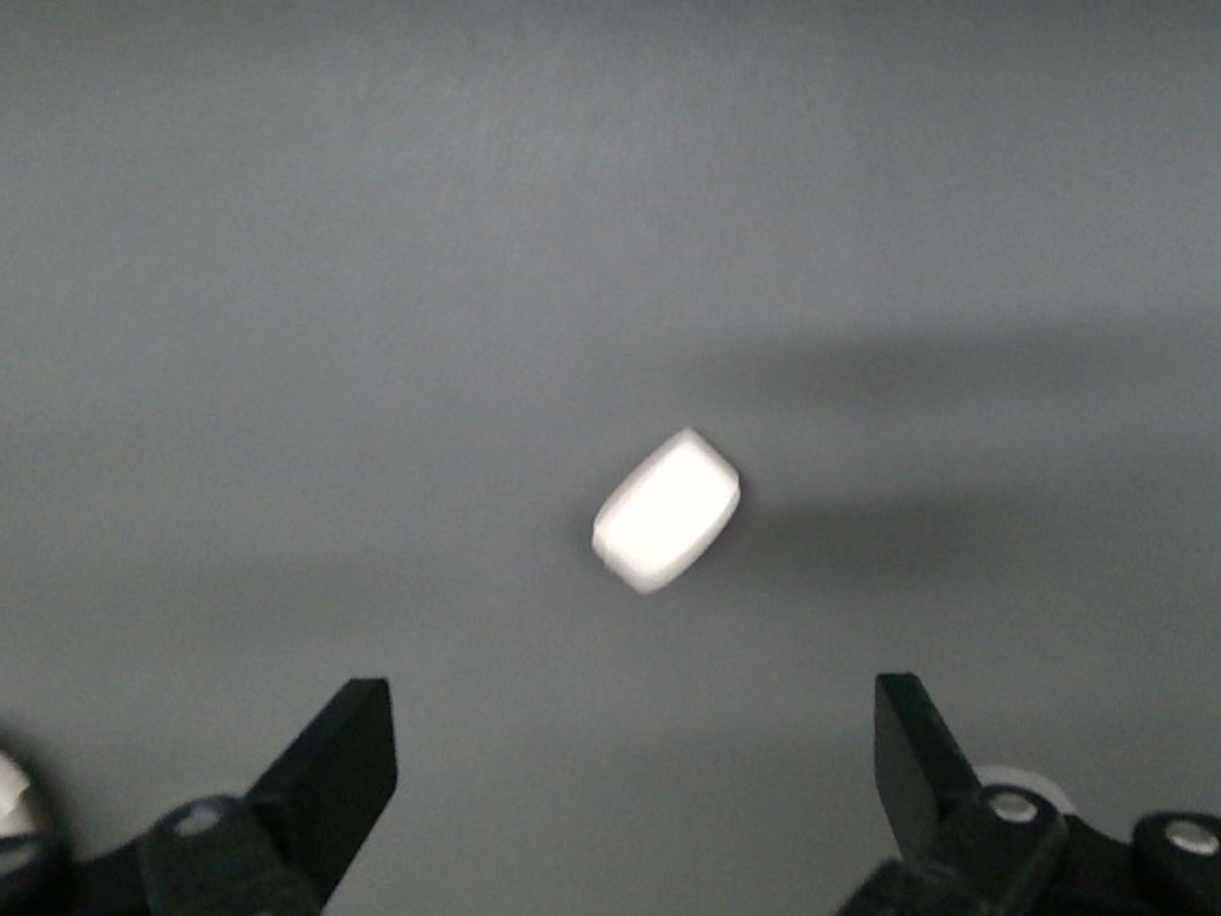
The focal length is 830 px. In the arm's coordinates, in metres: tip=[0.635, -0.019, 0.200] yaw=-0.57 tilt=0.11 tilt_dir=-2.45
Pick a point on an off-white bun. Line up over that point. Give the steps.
Off-white bun: at (669, 509)
Where the gripper would land: (679, 480)
Error right in the picture ≈ -0.004 m
Error up in the picture ≈ -0.012 m
Picture right, in the arm's axes = (cos(yaw), sin(yaw)) = (cos(-0.57), sin(-0.57)) = (0.842, -0.540)
Picture up, in the arm's axes = (-sin(yaw), cos(yaw)) = (0.540, 0.842)
Move = error right × picture right + error up × picture up = -0.004 × (0.842, -0.540) + (-0.012) × (0.540, 0.842) = (-0.010, -0.008) m
Target = tip + move = (0.635, -0.019) + (-0.010, -0.008) = (0.625, -0.027) m
Distance to move = √((-0.010)² + (-0.008)²) = 0.013 m
Lined up before the move (within 0.02 m)? 0.013 < 0.02, so yes
